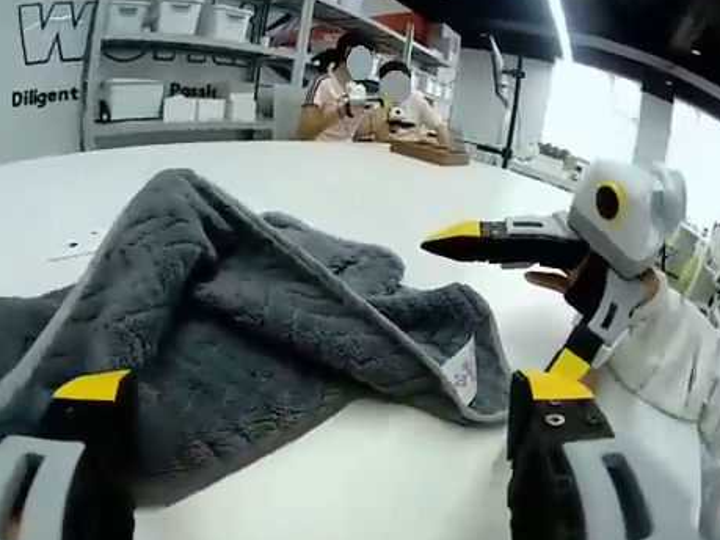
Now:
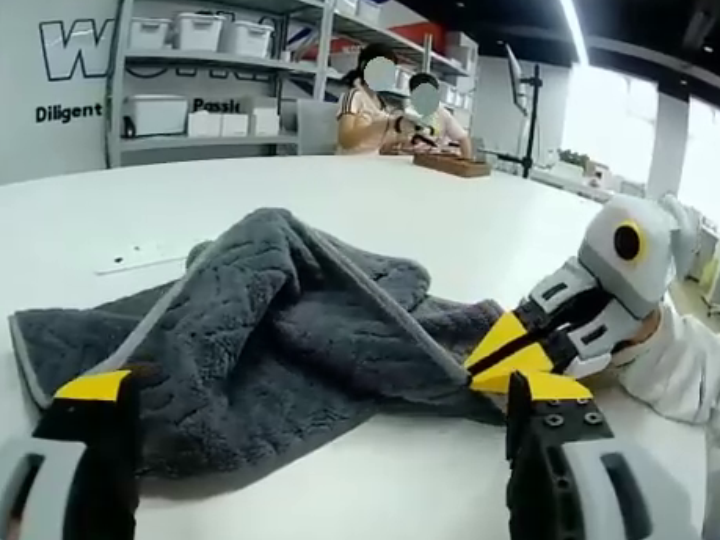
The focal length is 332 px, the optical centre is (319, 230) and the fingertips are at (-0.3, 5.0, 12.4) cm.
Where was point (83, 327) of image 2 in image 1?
[25, 317]
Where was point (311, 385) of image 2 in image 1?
[252, 375]
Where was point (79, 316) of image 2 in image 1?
[22, 305]
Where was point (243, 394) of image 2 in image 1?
[174, 387]
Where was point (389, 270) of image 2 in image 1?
[359, 258]
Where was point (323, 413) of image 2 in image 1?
[267, 408]
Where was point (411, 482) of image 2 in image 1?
[391, 479]
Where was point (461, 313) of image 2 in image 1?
[422, 297]
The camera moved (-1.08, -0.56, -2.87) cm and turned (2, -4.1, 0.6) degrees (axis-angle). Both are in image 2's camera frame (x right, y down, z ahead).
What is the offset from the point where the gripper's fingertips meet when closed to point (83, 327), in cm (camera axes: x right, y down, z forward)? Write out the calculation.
Same point in image 1: (25, 317)
Lens distortion: too large to triangulate
Depth: about 17.6 cm
Right of the camera: about -16.0 cm
Down from the camera: about 6.6 cm
Offset = (right, down, depth) - fingertips = (-16.0, 6.6, 17.6) - (-0.3, 5.0, 12.4) = (-15.7, 1.6, 5.2) cm
Is that point where the fingertips would close? no
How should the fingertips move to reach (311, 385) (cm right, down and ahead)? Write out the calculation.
Same point in image 1: (252, 375)
Lens distortion: too large to triangulate
Depth: about 18.3 cm
Right of the camera: about -0.5 cm
Down from the camera: about 9.3 cm
Offset = (right, down, depth) - fingertips = (-0.5, 9.3, 18.3) - (-0.3, 5.0, 12.4) = (-0.2, 4.3, 5.9) cm
Is that point where the fingertips would close? no
